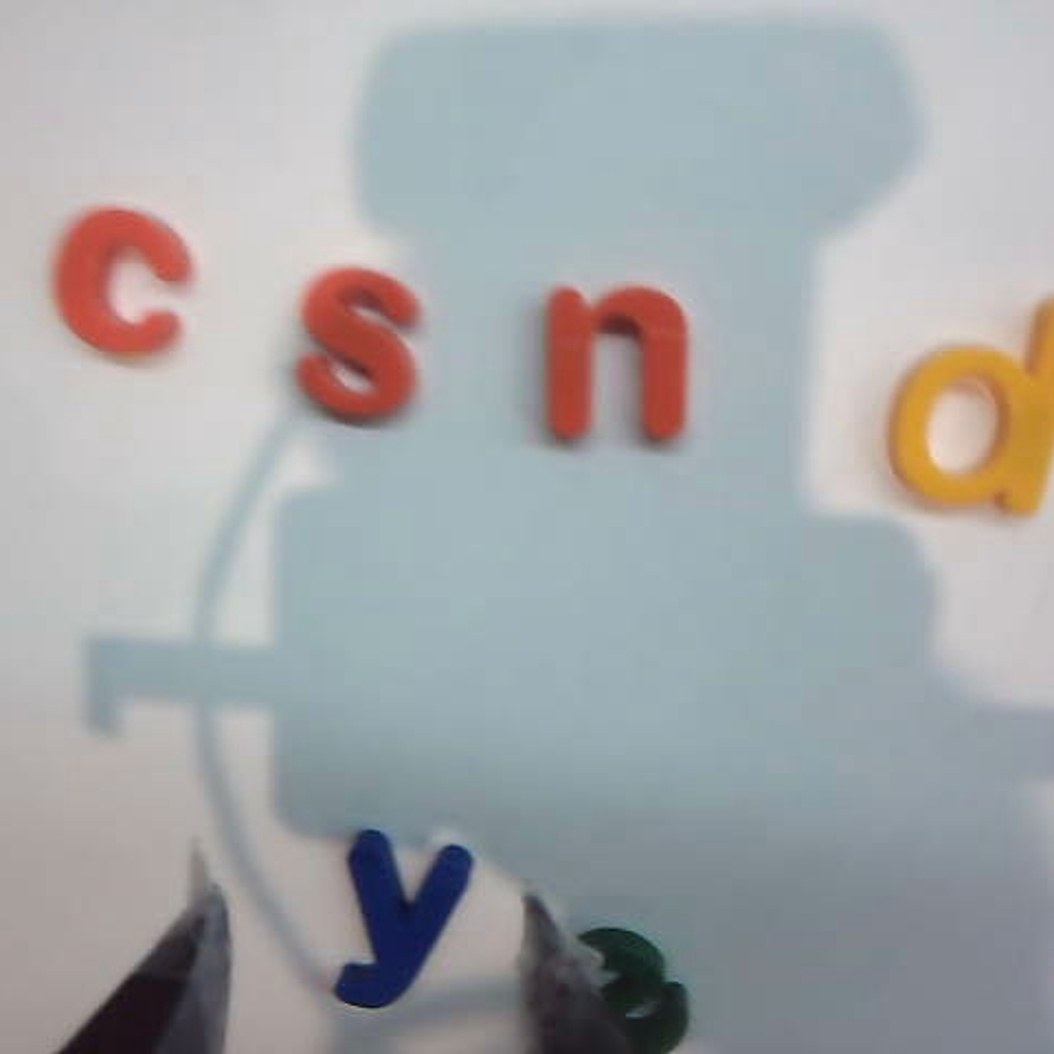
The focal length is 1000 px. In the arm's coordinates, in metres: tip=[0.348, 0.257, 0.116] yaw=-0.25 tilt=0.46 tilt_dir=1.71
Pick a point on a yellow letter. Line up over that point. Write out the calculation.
Yellow letter: at (1033, 389)
Spot straight below the gripper: (503, 680)
Offset right in the image ≈ 0.078 m
Offset up in the image ≈ 0.051 m
Image right, in the arm's axes = (cos(yaw), sin(yaw)) = (cos(-0.25), sin(-0.25)) = (0.969, -0.247)
Image up, in the arm's axes = (-sin(yaw), cos(yaw)) = (0.247, 0.969)
Move = offset right × image right + offset up × image up = 0.078 × (0.969, -0.247) + 0.051 × (0.247, 0.969) = (0.088, 0.030) m
Goal = tip + move = (0.348, 0.257) + (0.088, 0.030) = (0.436, 0.287) m
Length of the move = √(0.088² + 0.030²) = 0.093 m
Lined up already (within 0.02 m)? 0.093 ≥ 0.02, so no
